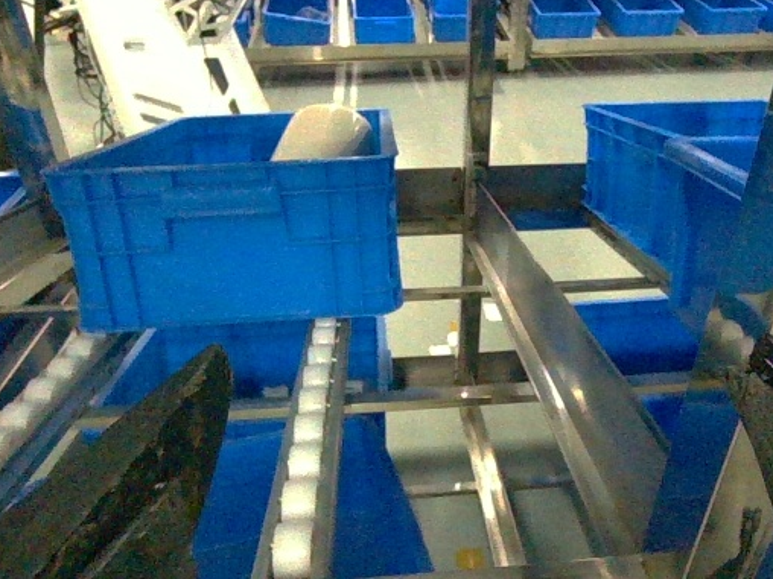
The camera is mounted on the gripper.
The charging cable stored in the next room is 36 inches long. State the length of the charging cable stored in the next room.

The charging cable is 36 inches long.

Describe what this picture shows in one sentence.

Blue plastic bins sit on a metal rack with white roller tracks, with more blue bins lined up in the background and dark gripper parts at the edges of the view.

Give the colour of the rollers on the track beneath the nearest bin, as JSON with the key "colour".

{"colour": "white"}

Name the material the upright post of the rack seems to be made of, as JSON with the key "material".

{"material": "metal"}

What's the fingertip-to-target distance if the target is the roller rails at <311, 441>?

0.393 meters

